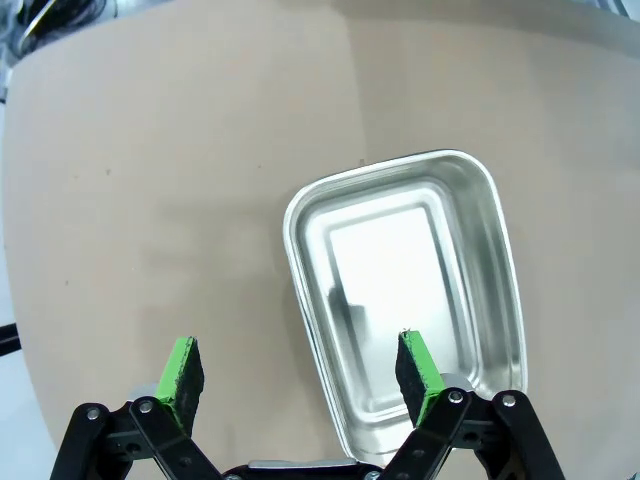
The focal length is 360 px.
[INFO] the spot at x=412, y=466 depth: 7.4 centimeters
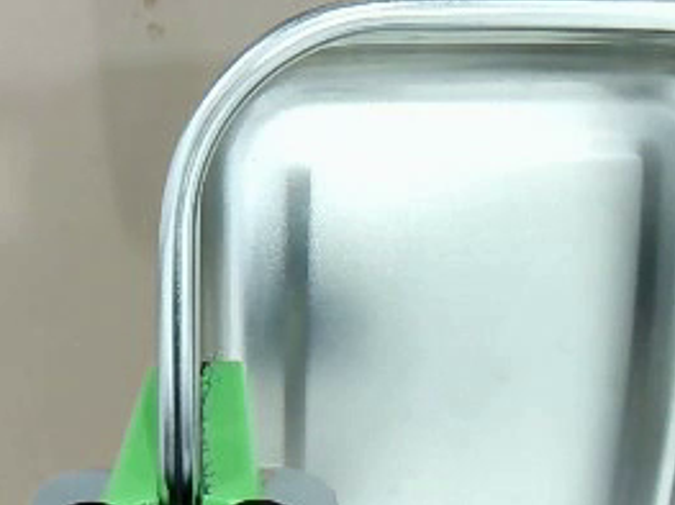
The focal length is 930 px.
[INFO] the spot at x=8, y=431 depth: 31.6 centimeters
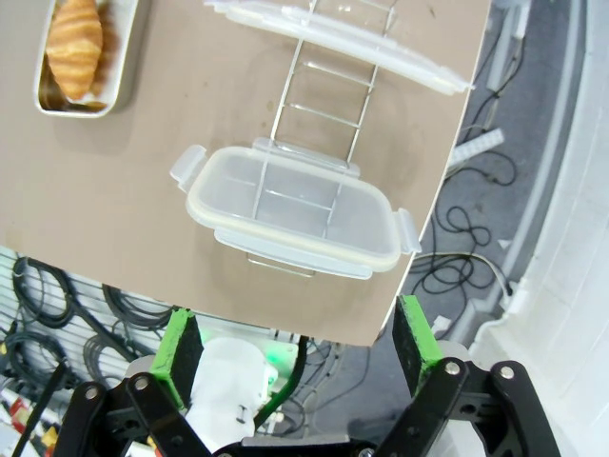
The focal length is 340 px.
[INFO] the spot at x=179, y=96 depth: 36.4 centimeters
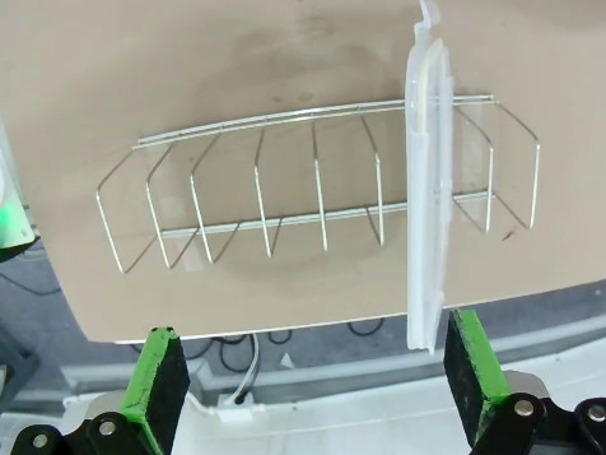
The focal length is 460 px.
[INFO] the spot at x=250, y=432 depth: 152.3 centimeters
